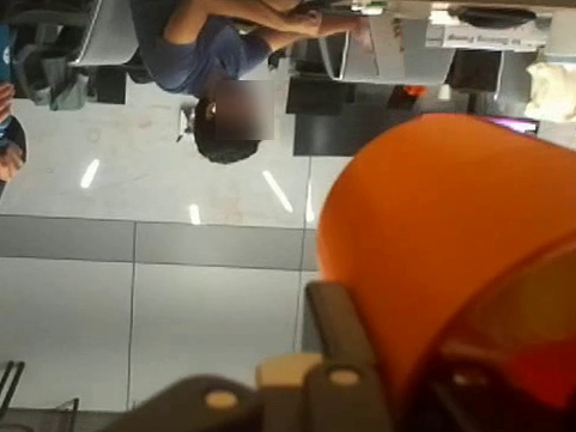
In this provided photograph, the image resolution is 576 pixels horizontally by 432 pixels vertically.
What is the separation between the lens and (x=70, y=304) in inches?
196.57

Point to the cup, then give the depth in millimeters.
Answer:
[452,205], 147 millimeters

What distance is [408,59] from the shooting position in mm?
3568

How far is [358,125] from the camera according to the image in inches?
196.91

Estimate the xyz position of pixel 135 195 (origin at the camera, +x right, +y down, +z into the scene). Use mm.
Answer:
(-864, -116, 4914)

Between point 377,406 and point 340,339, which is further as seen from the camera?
point 340,339

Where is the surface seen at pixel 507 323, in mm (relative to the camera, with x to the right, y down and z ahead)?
(48, 24, 201)

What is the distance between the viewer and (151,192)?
16.153 feet

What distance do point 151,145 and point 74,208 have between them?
567 millimetres

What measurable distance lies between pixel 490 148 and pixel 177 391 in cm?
7.5

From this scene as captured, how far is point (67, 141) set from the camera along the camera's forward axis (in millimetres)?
4804

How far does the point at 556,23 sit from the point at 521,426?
2791 mm

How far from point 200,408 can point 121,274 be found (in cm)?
498.1

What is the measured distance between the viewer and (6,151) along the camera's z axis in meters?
1.644

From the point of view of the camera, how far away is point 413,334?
0.441ft

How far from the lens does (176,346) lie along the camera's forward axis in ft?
16.834
